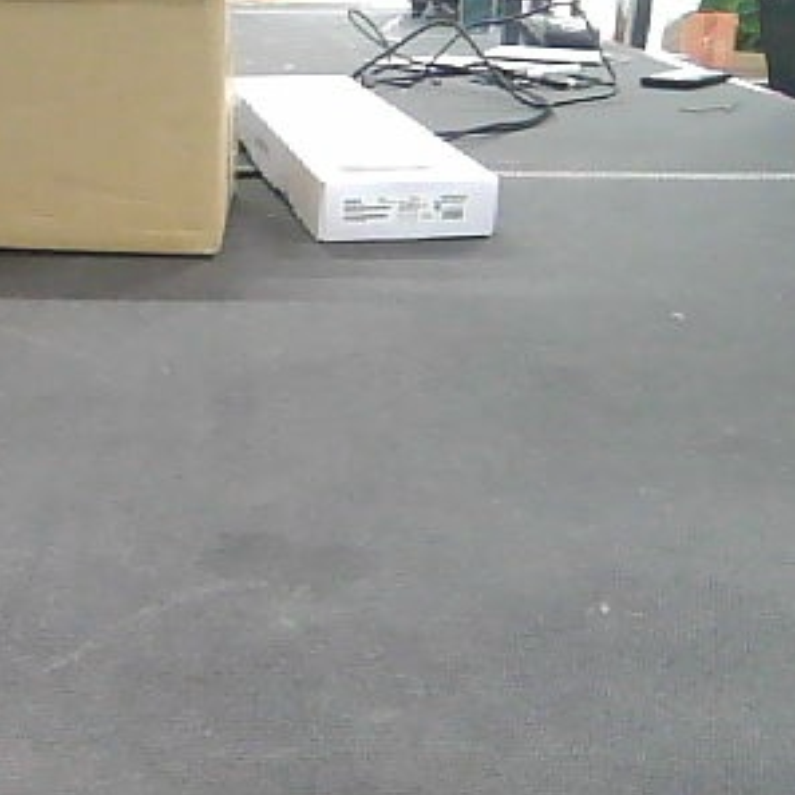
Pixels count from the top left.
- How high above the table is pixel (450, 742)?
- around 0.0 cm
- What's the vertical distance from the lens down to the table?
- around 24.2 cm
